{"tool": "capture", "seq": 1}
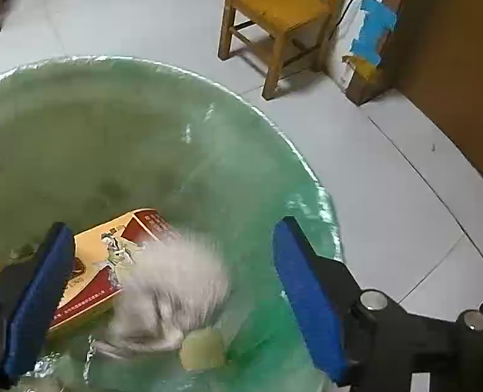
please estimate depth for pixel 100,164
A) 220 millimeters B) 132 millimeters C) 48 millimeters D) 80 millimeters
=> A)
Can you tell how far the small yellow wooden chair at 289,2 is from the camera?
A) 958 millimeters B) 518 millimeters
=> A)
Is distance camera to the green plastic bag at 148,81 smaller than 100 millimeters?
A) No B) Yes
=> A)
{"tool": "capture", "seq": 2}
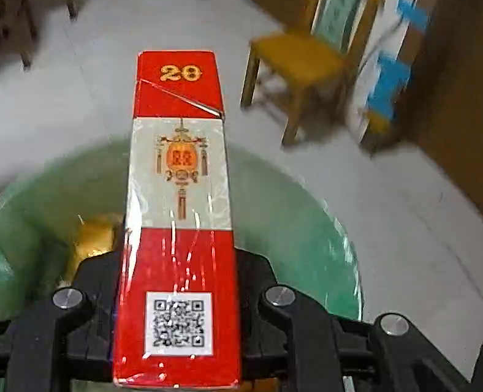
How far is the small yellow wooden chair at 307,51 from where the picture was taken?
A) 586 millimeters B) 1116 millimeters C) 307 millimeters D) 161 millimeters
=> B)
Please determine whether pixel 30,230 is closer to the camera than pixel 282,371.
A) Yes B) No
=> B)
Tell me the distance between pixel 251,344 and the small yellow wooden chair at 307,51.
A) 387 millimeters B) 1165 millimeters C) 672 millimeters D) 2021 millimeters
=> B)
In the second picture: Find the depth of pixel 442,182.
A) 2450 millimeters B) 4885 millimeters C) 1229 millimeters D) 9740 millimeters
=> C)
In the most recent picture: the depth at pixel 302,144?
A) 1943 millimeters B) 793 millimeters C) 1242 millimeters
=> C)
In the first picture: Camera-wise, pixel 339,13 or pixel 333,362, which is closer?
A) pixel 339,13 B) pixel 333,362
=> B)
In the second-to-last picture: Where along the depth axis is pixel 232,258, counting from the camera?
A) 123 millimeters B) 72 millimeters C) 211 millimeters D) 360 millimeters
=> C)
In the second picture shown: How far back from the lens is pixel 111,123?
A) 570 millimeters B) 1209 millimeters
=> B)
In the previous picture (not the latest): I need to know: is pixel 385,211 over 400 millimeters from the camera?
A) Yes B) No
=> A)
